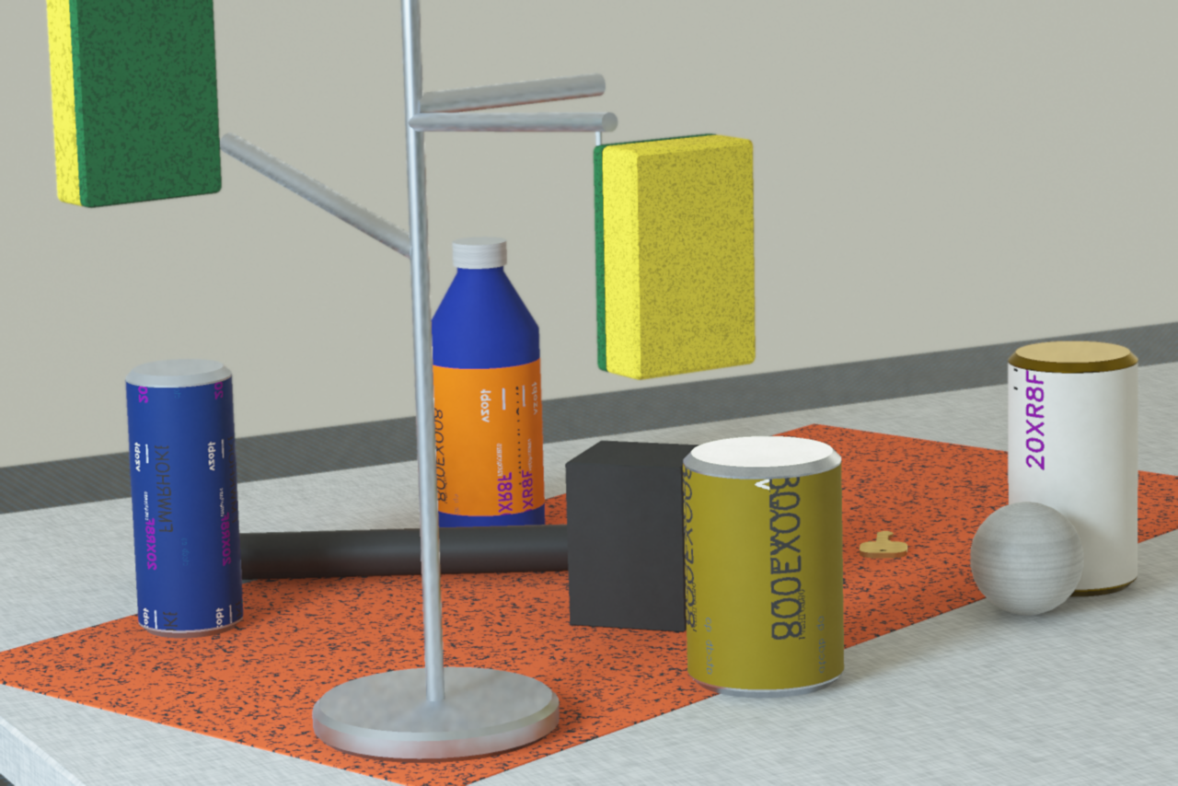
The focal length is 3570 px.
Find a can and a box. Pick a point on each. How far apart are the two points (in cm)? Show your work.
Can: pixel (764, 566), depth ≈ 164.3 cm
Box: pixel (627, 536), depth ≈ 177.5 cm
Difference across the image ≈ 6.2 cm
Depth difference = 177.5 - 164.3 = 13.2 cm
Distance = sqrt(difference across the image^2 + depth difference^2) = sqrt(6.2^2 + 13.2^2) = 14.6 cm
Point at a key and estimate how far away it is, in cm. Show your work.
Pixel: (883, 547)
Edges: (860, 544), (906, 544)
Size in pixels = 906 - 860 = 46 px
Actual size ≈ 2.5 cm
Depth = focal length * actual size / size in pixels = 3570 * 2.5 / 46 = 194.0 cm
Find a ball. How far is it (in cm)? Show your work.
Pixel: (1026, 558)
Edges: (1026, 502), (1026, 615)
Size in pixels = 615 - 502 = 113 px
Actual size ≈ 5.6 cm
Depth = focal length * actual size / size in pixels = 3570 * 5.6 / 113 = 176.9 cm
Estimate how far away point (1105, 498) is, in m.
1.812
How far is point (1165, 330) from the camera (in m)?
7.436
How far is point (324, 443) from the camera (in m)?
6.559
